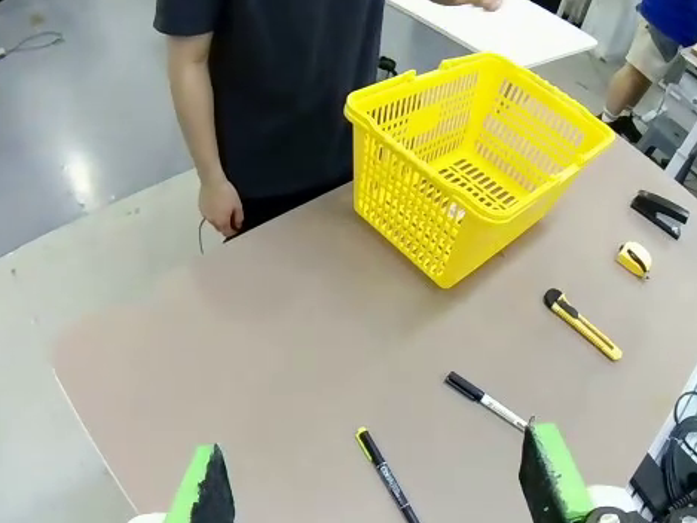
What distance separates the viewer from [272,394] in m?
0.593

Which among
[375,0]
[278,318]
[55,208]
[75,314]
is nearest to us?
[278,318]

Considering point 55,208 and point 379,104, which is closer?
point 379,104

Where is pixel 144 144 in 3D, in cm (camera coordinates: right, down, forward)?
(-88.1, -51.3, 219.2)

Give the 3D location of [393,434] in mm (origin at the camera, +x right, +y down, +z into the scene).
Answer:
(51, 195, 584)

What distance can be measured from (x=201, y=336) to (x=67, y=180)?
1.722 meters

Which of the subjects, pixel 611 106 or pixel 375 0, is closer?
pixel 375 0

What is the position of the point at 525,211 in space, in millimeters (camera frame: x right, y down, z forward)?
(211, -61, 620)

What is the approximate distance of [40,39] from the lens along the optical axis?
2683mm

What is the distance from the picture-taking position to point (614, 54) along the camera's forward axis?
367.8 centimetres

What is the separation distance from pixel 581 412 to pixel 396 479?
272 millimetres

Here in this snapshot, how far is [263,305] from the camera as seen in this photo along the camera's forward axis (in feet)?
2.194

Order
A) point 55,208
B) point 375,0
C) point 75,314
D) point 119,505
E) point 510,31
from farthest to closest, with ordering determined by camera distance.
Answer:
point 55,208 → point 75,314 → point 510,31 → point 119,505 → point 375,0

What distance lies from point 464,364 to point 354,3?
22.11 inches

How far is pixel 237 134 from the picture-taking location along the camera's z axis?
34.28 inches

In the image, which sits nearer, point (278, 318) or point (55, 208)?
point (278, 318)

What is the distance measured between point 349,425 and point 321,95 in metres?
0.539

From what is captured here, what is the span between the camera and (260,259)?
714 millimetres

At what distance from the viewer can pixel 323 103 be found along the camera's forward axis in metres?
0.872

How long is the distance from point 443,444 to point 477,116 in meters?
0.554

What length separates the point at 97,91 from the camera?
7.865 feet

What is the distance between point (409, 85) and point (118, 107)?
6.807 ft

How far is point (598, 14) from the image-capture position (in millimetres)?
3592
